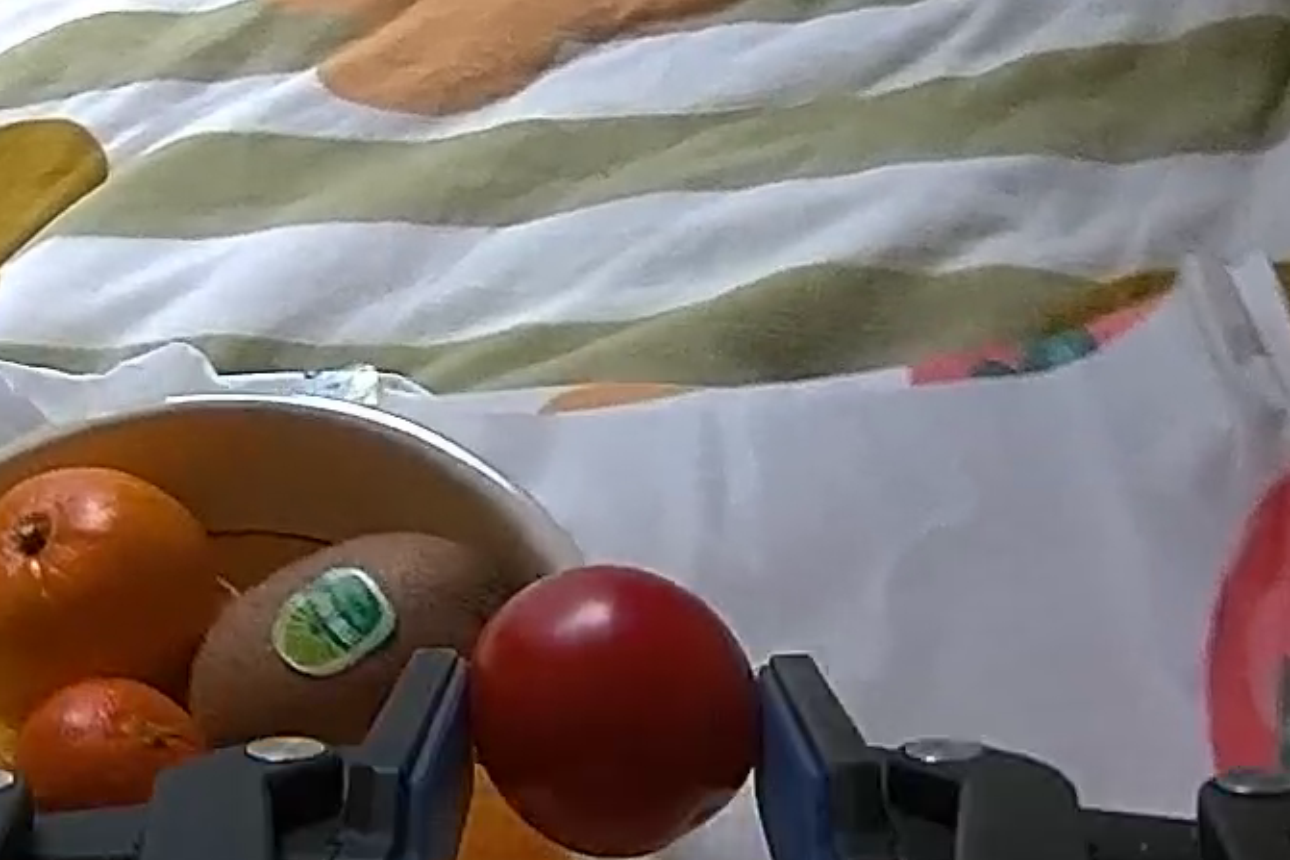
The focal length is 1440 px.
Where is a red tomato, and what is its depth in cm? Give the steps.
Pixel: (608, 697)
Edges: (533, 586), (689, 828)
Size in the image = sqrt((689 - 533)**2 + (828 - 586)**2) = 288 px
Actual size ~ 2.8 cm
Depth = focal length * actual size / size in the image = 1440 * 2.8 / 288 = 14.0 cm
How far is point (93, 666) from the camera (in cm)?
25.6
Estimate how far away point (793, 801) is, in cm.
11.5
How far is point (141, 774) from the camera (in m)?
0.22
